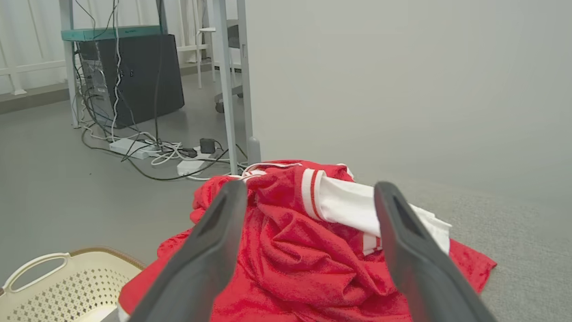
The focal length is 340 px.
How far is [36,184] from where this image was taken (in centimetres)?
140.2

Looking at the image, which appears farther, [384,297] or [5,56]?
[5,56]

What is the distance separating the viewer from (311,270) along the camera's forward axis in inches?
9.78

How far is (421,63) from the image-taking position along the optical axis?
703 millimetres

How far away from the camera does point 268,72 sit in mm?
937

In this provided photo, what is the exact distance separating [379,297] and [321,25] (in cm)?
68.9

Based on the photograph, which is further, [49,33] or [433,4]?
[49,33]

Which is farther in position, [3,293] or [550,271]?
[3,293]

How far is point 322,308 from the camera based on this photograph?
242 millimetres

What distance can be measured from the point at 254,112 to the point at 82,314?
26.11 inches

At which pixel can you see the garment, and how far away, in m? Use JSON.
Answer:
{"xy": [300, 260], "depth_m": 0.242}

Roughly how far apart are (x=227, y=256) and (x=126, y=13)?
2.622 m

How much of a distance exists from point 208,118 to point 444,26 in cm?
154.8

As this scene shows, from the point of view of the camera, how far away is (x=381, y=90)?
774 mm

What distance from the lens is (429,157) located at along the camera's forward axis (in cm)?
76.4

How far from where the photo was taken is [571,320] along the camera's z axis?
23.1 cm

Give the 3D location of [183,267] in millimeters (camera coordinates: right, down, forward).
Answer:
(-22, 23, 74)

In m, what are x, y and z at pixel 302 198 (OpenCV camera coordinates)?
(0.014, 0.030, 0.272)
